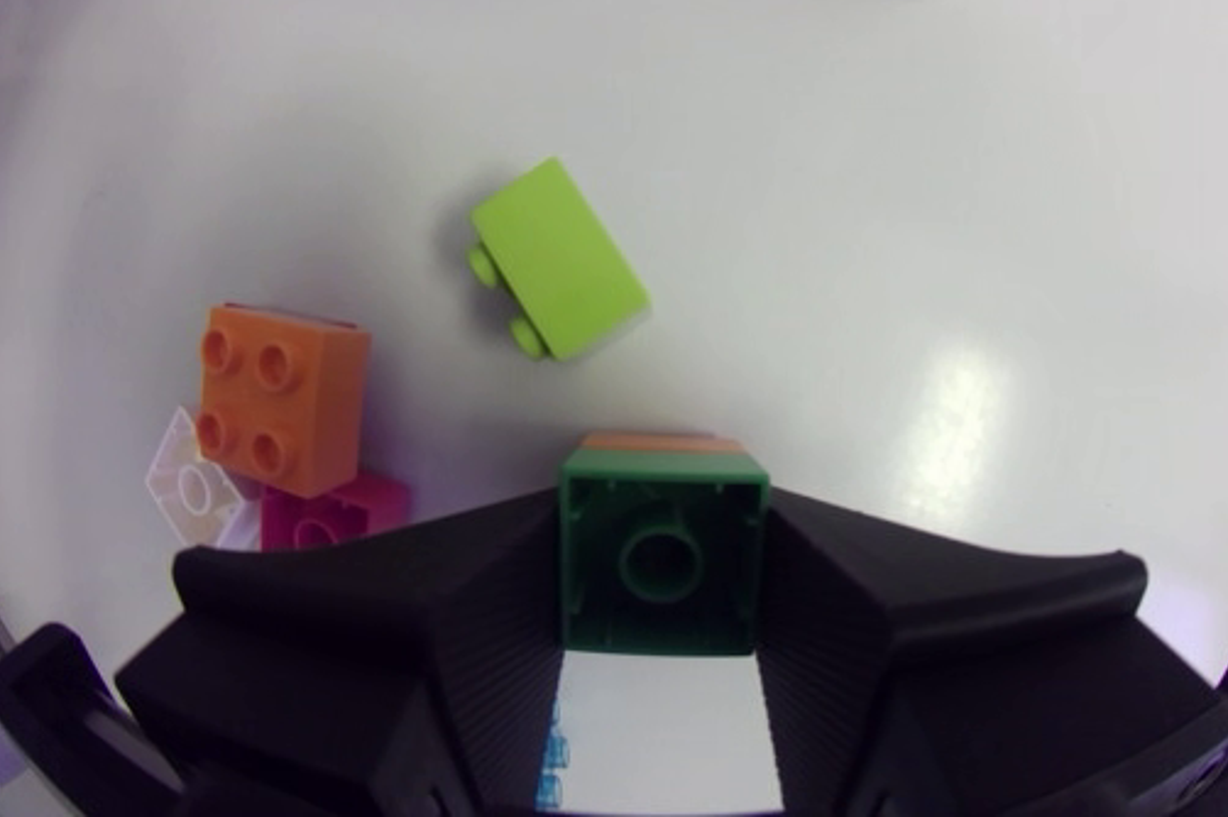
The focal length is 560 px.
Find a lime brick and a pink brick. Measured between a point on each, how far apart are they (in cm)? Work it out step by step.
Lime brick: pixel (556, 258), depth ≈ 9.1 cm
Pink brick: pixel (336, 512), depth ≈ 10.4 cm
Difference across the image ≈ 7.5 cm
Depth difference = 10.4 − 9.1 = 1.3 cm
Distance = √(difference across the image² + depth difference²) = √(7.5² + 1.3²) = 7.6 cm
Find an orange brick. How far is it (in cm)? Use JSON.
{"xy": [282, 397], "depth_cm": 8.3}
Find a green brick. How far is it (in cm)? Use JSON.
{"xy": [661, 551], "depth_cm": 9.1}
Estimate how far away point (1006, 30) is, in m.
0.126
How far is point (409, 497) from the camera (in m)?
0.120
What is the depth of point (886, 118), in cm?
12.4
